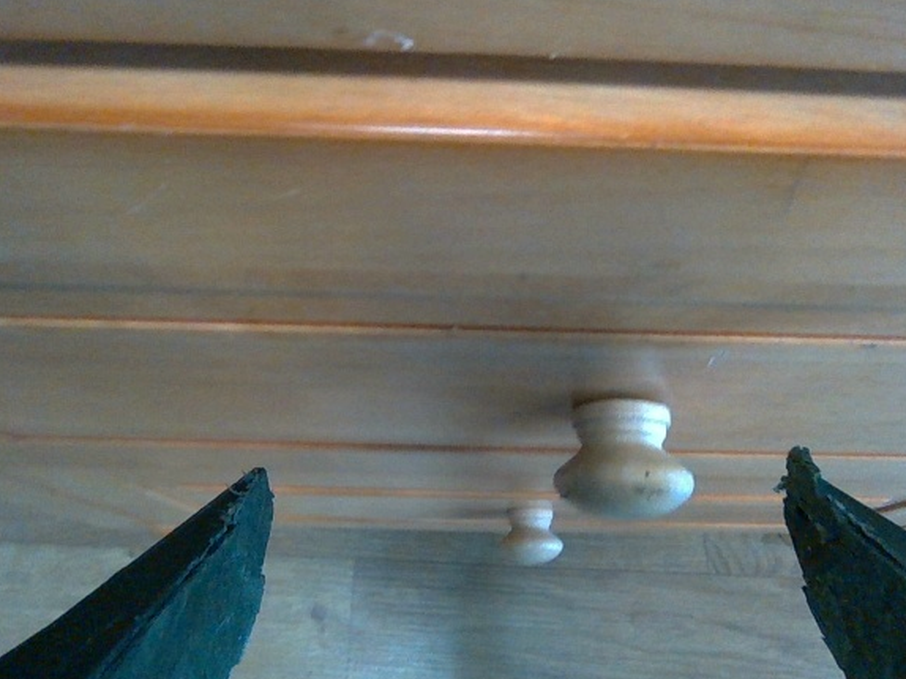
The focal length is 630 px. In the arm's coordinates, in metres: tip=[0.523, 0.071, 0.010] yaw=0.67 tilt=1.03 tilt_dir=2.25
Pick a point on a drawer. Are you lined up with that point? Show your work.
Drawer: pixel (355, 386)
Where the gripper would land if lowered vertically: (476, 640)
Gap right in the image ≈ -0.026 m
Gap up in the image ≈ 0.015 m
Image right, in the arm's axes = (cos(yaw), sin(yaw)) = (cos(0.67), sin(0.67)) = (0.784, 0.621)
Image up, in the arm's axes = (-sin(yaw), cos(yaw)) = (-0.621, 0.784)
Move = gap right · image right + gap up · image up = -0.026 · (0.784, 0.621) + 0.015 · (-0.621, 0.784) = (-0.030, -0.004) m
New position = tip + move = (0.523, 0.071) + (-0.030, -0.004) = (0.493, 0.067) m
Length of the move = √((-0.030)² + (-0.004)²) = 0.030 m
Lined up (within 0.02 m)? 0.030 ≥ 0.02, so no
